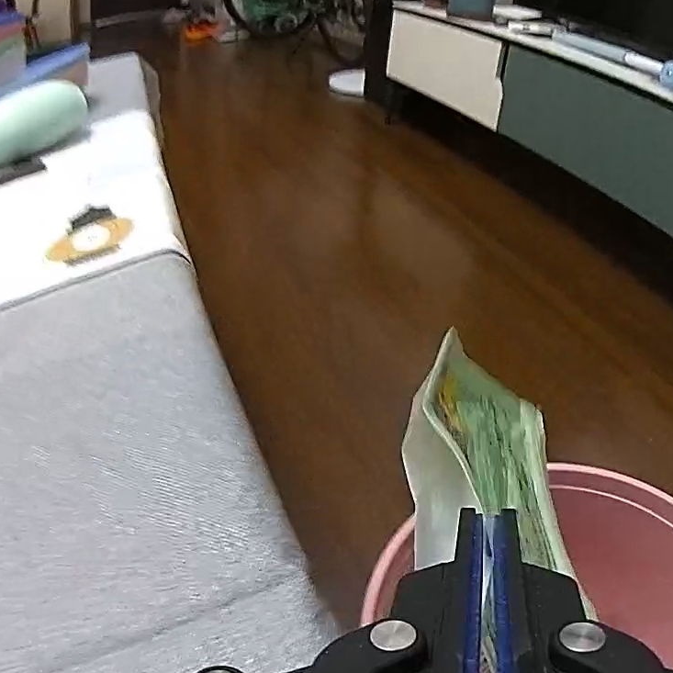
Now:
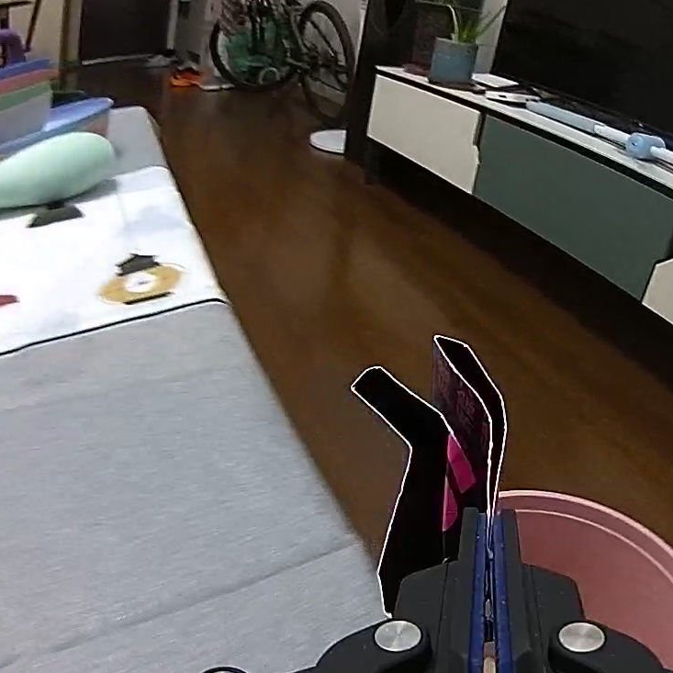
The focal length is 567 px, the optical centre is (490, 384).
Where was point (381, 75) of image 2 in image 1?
[398, 12]
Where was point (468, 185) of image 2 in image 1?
[492, 121]
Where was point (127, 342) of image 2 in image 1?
[65, 311]
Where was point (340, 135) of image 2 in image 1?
[359, 76]
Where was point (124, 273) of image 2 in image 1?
[75, 228]
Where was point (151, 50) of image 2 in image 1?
[165, 4]
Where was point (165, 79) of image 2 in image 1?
[181, 33]
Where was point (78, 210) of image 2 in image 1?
[43, 164]
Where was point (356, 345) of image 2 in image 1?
[379, 295]
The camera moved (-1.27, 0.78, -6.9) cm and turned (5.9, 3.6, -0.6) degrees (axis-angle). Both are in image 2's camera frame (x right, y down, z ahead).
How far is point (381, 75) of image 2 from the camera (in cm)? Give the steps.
Match in image 1: (398, 12)
Lens distortion: too large to triangulate
Depth: about 155.1 cm
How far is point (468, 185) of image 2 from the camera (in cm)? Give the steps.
Match in image 1: (492, 121)
Lens distortion: too large to triangulate
Depth: about 137.7 cm
